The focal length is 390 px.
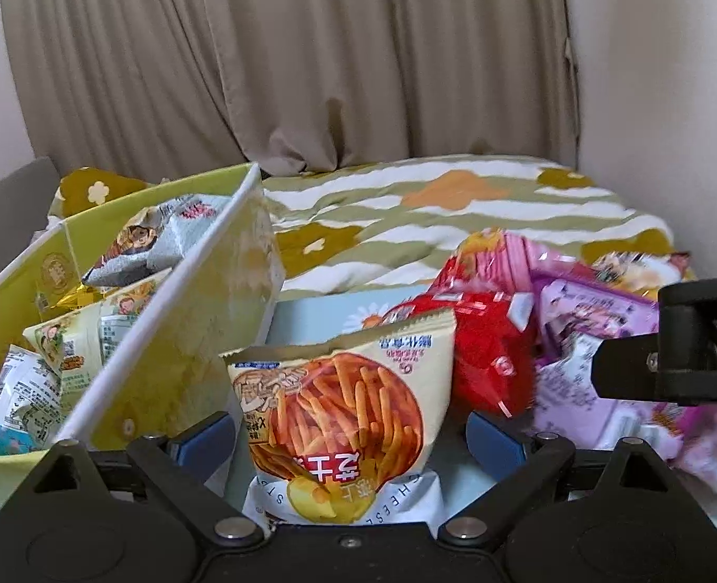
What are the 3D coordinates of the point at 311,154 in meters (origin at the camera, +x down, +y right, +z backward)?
(-0.476, -0.160, -1.285)

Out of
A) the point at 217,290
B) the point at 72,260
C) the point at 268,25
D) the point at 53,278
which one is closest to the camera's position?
the point at 217,290

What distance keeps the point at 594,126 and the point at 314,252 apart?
1.08 meters

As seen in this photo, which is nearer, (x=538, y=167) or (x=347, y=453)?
(x=347, y=453)

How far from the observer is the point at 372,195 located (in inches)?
40.41

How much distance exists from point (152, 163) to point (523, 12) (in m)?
1.49

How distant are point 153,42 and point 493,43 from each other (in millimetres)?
1188

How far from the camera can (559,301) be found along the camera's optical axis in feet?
0.64

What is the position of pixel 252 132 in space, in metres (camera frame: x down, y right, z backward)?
(-0.540, -0.350, -1.205)

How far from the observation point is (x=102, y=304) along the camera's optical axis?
0.643ft

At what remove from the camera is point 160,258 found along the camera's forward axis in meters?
0.25

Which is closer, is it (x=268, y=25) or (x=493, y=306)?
(x=493, y=306)

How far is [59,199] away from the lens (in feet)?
3.10

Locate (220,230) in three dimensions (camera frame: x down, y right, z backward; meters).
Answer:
(-0.036, -0.079, -0.214)

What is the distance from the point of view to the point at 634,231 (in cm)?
68.4

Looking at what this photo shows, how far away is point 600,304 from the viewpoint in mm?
179

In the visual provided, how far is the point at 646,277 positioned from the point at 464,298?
5.54 inches

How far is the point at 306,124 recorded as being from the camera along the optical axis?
1242mm

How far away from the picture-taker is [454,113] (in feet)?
4.18

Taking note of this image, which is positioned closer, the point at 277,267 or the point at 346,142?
the point at 277,267

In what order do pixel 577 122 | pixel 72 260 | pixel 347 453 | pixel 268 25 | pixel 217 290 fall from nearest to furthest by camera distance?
pixel 347 453
pixel 217 290
pixel 72 260
pixel 268 25
pixel 577 122

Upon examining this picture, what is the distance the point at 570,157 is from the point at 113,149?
1.78m

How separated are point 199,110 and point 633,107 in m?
1.43
